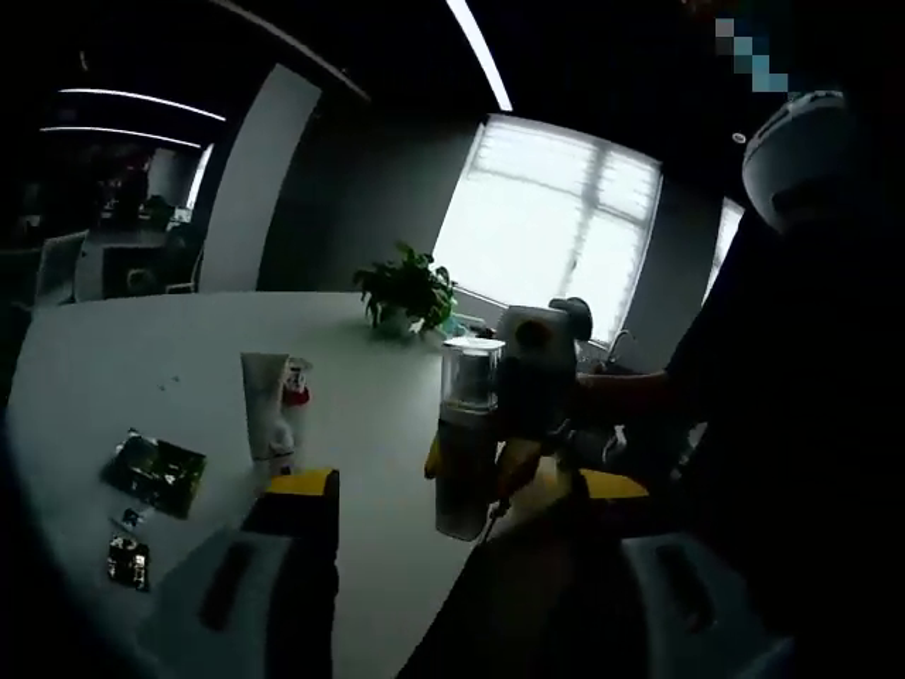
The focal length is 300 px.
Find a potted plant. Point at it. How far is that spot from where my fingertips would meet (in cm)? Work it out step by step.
Where the fingertips would meet: pixel (452, 455), depth ≈ 12.4 cm
Potted plant: pixel (405, 290), depth ≈ 110.5 cm
Ahead = object depth − fingertip depth = 110.5 − 12.4 = 98.1 cm
Right of the fingertips ≈ -19.8 cm
Down from the fingertips ≈ -23.6 cm
Distance = √(ahead² + right² + down²) = √(98.1² + (-19.8)² + (-23.6)²) = 102.8 cm
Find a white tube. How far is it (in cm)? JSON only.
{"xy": [265, 408], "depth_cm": 29.8}
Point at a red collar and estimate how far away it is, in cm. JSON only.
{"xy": [294, 402], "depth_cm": 33.3}
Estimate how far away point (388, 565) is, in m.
0.274
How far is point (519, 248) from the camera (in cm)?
247.2
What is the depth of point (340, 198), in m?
2.868
